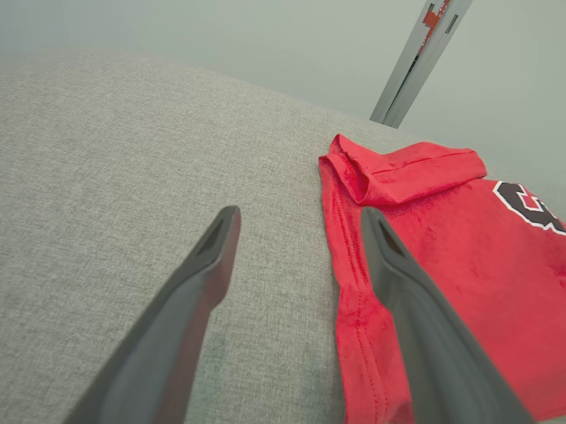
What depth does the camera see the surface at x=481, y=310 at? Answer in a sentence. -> From the lens, the surface at x=481, y=310 is about 0.164 metres away.
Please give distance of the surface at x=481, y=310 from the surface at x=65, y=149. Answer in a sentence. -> In the real scene, the surface at x=481, y=310 and the surface at x=65, y=149 are separated by 0.290 metres, point to point.
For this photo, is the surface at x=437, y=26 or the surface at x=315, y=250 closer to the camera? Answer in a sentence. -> Weighing the surface at x=437, y=26 against the surface at x=315, y=250 for camera distance, the nearer is the surface at x=315, y=250.
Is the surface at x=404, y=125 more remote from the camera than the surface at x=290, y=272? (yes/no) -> yes
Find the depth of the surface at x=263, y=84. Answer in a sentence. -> The z-distance from the camera to the surface at x=263, y=84 is 0.665 metres.
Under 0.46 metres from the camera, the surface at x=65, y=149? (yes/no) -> yes
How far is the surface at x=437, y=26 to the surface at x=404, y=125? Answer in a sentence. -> The vector from the surface at x=437, y=26 to the surface at x=404, y=125 has a length of 0.214 metres.
